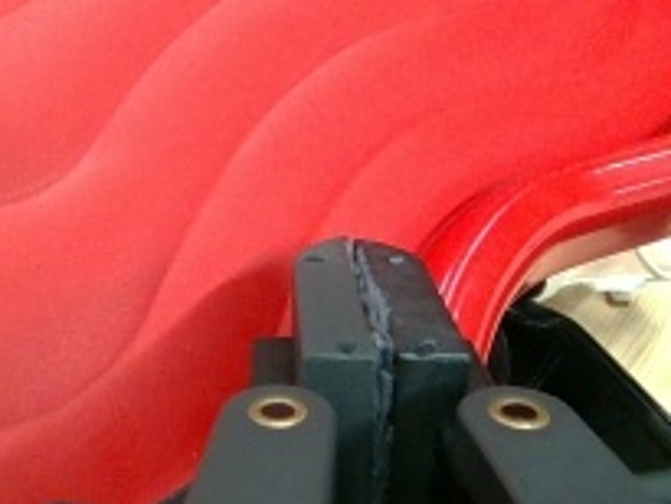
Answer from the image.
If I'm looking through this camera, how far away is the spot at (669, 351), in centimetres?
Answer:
Roughly 51.1 cm from the viewpoint.
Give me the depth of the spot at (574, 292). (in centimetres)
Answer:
It's 53.1 cm away.
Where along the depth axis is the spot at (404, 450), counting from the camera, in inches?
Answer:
It's roughly 3.4 in from the lens.
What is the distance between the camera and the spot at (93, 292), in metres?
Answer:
Around 0.128 m.
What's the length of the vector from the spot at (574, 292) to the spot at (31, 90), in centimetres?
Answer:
Close to 46.9 cm.
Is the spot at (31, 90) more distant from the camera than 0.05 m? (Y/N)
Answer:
Y
